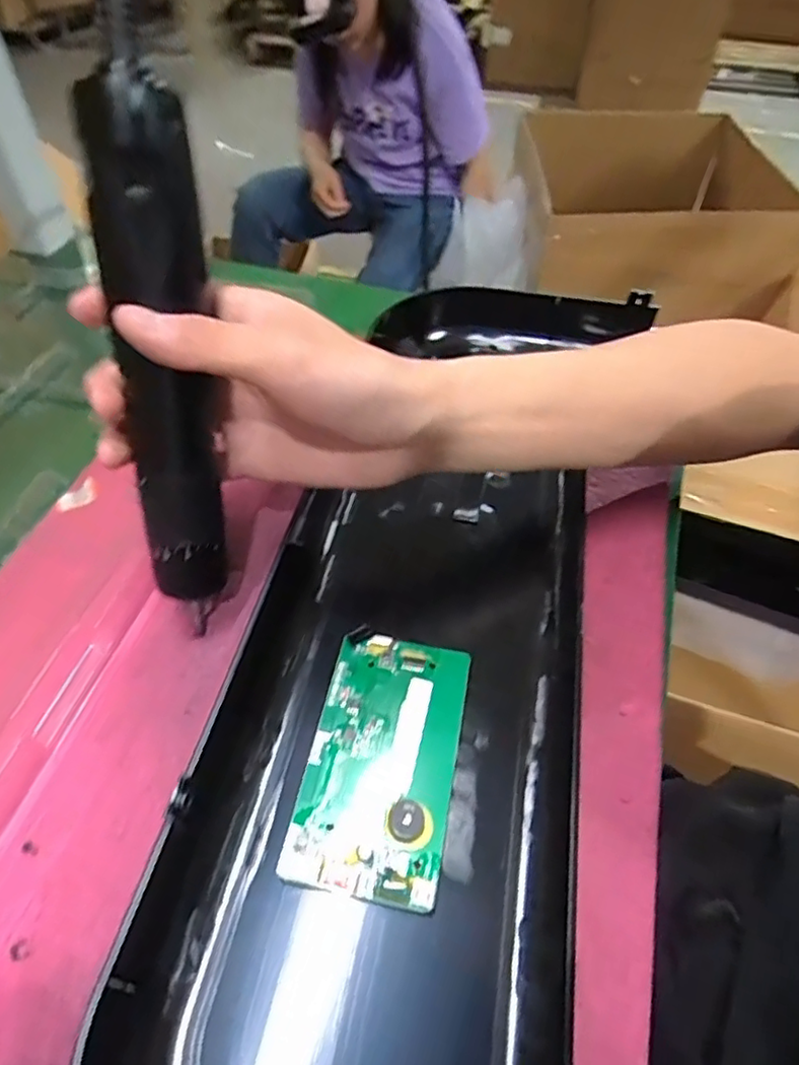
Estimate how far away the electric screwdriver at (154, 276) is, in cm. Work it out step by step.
Edges: (114, 57), (202, 633)
Real span across the view ≈ 23.0 cm
Span in the image = sqrt((202 - 114)^2 + (633 - 57)^2) = 583 px
Focal length ≈ 630 px
Distance = focal length * real span / span in the image = 630 * 23.0 / 583 = 24.9 cm
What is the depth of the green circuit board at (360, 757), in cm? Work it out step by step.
Edges: (411, 642), (351, 897)
Real span across the view ≈ 11.0 cm
Span in the image = sqrt((411 - 351)^2 + (897 - 642)^2) = 262 px
Distance = focal length * real span / span in the image = 630 * 11.0 / 262 = 26.5 cm
